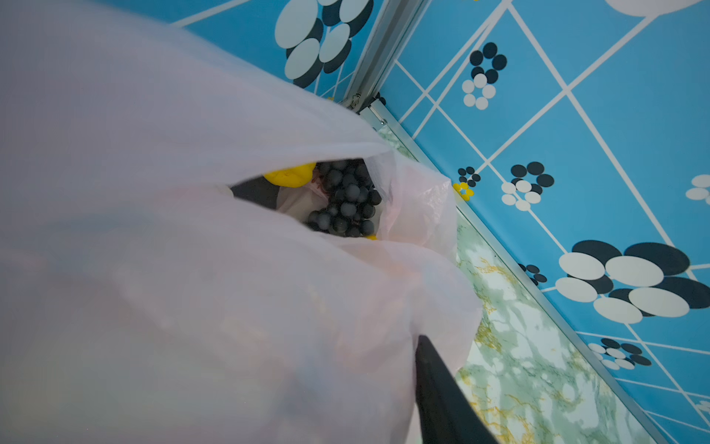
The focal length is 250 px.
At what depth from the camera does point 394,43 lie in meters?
0.335

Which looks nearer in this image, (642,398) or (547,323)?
(547,323)

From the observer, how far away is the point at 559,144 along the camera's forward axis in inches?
11.93

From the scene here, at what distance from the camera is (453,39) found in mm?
304

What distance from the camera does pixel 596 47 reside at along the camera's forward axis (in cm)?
23.4

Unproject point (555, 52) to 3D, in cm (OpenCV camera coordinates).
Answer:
(19.1, -14.8, 25.5)

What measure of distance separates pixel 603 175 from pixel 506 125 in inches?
4.83

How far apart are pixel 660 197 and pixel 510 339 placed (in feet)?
0.829

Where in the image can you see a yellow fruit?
(289,175)

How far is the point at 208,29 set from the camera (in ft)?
0.507

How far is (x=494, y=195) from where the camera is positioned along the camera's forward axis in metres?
0.403

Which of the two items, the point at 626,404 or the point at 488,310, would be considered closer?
the point at 488,310

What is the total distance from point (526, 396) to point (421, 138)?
1.330 ft

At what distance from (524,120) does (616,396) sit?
20.01 inches

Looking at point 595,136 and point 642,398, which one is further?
point 642,398

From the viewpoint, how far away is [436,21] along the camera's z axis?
30.4 centimetres

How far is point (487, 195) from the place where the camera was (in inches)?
16.20

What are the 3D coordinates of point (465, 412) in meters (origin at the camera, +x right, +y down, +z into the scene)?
(0.023, 0.047, 0.060)
